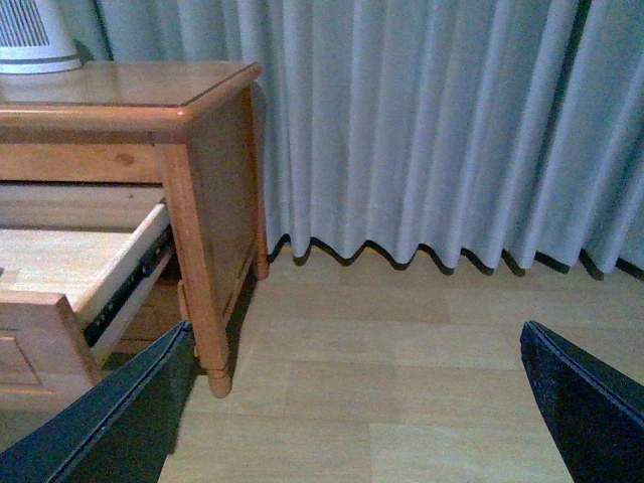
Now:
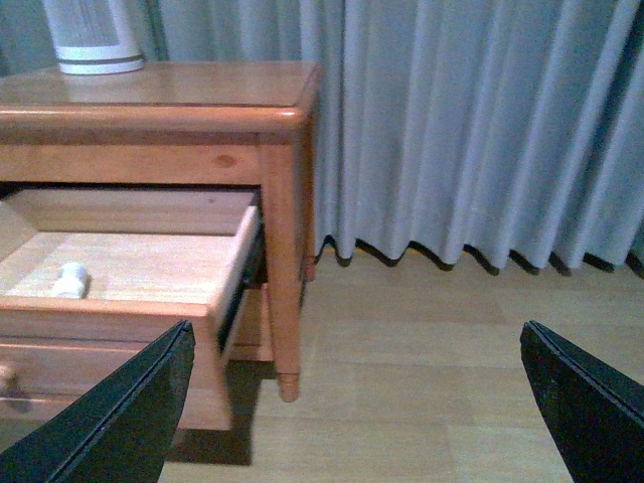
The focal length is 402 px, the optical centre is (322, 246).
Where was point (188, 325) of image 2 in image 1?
on the gripper
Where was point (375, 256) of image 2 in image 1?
[331, 255]
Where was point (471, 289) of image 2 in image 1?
[424, 287]
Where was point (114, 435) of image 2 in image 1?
on the gripper
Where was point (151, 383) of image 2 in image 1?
on the gripper
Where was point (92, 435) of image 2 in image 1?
on the gripper
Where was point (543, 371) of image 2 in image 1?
on the gripper
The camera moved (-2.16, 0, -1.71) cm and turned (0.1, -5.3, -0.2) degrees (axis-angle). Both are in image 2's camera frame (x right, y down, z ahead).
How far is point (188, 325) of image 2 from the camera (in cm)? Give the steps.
In image 1: it moves with the camera, so can't triangulate
Estimated depth ≈ 9.8 cm
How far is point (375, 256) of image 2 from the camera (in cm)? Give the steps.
In image 1: (331, 255)
Lens distortion: small
Corrected for the turn = (331, 255) rotated by (-0.1, 5.3, 0.2) degrees = (368, 256)
Shift in x = 368 - 375 = -7 px, too small to triangulate
Estimated depth ≈ 110.4 cm
